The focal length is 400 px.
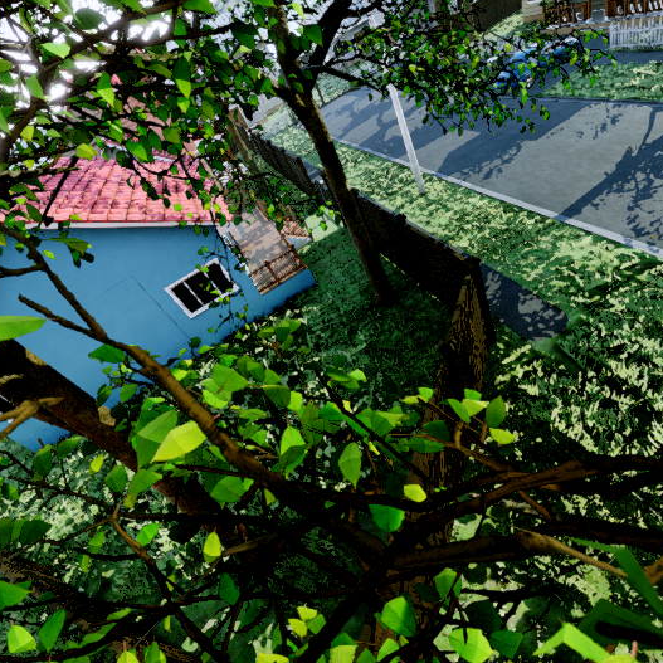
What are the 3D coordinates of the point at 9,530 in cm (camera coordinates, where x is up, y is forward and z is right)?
(-65, 134, -104)

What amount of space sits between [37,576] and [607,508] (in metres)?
11.6

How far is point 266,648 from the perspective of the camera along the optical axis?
723 cm

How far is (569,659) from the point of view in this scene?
536cm

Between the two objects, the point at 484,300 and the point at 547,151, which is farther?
the point at 547,151

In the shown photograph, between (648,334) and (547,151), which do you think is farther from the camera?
(547,151)

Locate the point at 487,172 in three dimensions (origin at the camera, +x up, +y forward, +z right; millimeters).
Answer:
(6528, 16497, 6483)

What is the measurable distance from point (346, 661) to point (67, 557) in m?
12.8

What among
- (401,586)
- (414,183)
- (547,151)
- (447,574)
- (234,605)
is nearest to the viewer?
(447,574)

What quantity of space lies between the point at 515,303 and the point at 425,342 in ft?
8.52

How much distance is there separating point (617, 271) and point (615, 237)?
1.59m

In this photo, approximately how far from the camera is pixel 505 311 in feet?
34.8

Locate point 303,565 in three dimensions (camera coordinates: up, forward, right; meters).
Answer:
(-4.57, 7.78, -0.52)

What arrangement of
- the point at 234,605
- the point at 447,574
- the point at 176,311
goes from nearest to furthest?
the point at 447,574 < the point at 234,605 < the point at 176,311

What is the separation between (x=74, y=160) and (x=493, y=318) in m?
9.46

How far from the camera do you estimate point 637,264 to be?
32.6 feet

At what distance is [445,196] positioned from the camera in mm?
16457

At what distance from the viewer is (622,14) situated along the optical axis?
816 inches

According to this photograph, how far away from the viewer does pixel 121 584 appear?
9354 mm

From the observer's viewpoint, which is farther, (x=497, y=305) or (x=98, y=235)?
(x=98, y=235)

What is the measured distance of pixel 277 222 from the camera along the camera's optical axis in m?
5.19

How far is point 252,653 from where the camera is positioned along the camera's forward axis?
1.58 m

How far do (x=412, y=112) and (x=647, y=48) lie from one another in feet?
40.6
